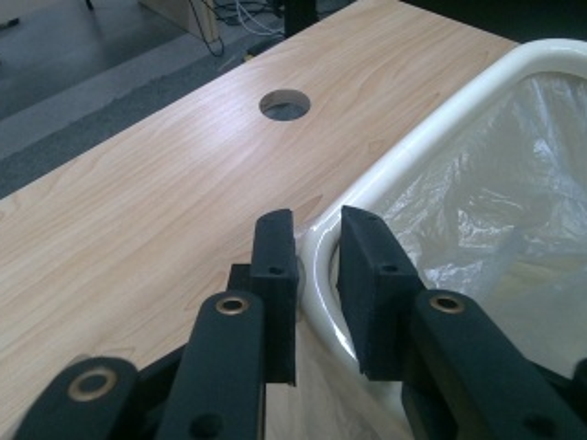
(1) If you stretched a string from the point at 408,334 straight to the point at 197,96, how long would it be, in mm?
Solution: roughly 369mm
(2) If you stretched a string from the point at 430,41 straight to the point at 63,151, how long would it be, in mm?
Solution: roughly 1149mm
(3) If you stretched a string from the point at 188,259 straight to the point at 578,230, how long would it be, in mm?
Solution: roughly 224mm
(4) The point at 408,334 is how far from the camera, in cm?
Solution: roughly 7.5cm
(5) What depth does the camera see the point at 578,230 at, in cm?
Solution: roughly 17.2cm
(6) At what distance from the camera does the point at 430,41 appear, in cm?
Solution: roughly 44.8cm
